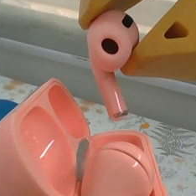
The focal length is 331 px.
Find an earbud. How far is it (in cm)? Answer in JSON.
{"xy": [109, 56], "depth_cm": 8.6}
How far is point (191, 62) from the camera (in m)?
0.097
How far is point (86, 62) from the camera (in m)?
0.880
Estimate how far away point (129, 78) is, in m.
0.864
